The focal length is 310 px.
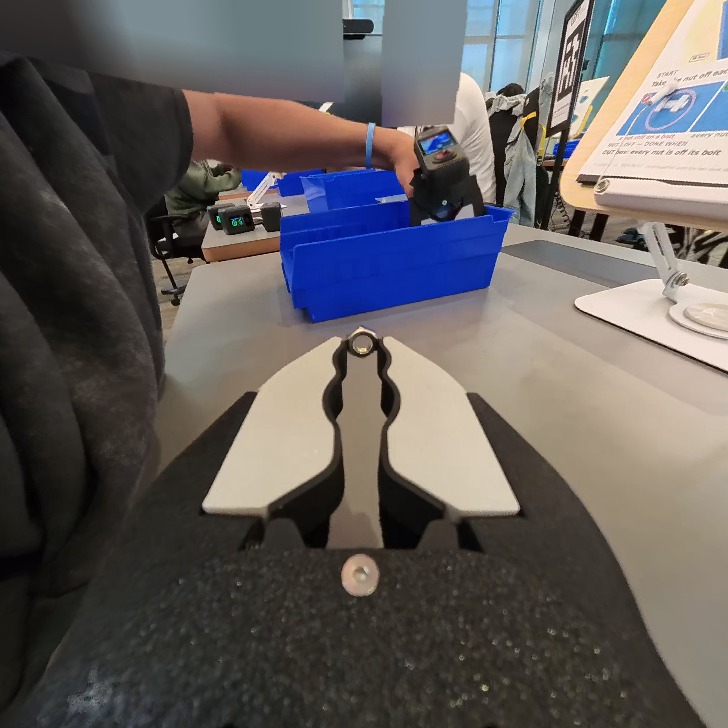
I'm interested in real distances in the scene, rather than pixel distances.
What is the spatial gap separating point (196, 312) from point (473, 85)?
126.2 centimetres

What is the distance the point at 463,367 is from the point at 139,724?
290 mm

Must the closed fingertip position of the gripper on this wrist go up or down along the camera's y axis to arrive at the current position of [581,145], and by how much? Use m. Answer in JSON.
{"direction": "up", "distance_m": 0.230}

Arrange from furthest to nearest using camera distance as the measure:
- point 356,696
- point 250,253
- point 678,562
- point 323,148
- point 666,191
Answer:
point 250,253
point 323,148
point 666,191
point 678,562
point 356,696

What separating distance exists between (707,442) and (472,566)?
0.868ft

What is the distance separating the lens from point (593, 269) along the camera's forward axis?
1.552 ft

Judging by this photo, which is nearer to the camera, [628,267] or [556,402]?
[556,402]

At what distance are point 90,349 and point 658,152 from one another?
0.454 metres

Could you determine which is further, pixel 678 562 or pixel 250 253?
pixel 250 253

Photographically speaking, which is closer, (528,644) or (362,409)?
(528,644)

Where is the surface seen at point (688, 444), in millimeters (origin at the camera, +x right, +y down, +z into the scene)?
(219, 54, 206)

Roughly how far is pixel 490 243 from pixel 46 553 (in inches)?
18.84

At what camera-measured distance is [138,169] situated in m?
0.271

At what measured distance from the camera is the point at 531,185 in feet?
3.932

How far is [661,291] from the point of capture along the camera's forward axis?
385 millimetres

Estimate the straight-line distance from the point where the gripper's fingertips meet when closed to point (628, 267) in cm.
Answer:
54.0

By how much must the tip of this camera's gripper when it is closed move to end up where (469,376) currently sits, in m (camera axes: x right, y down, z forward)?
(0.099, 0.021, 0.142)

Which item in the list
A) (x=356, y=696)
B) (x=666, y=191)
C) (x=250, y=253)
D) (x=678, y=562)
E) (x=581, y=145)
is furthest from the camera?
(x=250, y=253)

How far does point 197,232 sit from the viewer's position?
2.037 meters

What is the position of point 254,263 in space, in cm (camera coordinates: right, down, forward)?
(-23.6, -21.7, 66.0)

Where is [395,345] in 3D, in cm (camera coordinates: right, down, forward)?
(1.2, -0.7, 11.9)

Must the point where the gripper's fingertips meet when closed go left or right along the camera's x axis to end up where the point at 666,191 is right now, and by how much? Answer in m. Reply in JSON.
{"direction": "right", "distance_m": 0.242}

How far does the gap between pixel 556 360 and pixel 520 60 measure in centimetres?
666.8

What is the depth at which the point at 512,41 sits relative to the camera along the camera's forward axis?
445.7cm

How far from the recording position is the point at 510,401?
25.4cm

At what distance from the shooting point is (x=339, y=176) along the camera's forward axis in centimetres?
84.6

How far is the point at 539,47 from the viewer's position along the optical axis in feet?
14.979
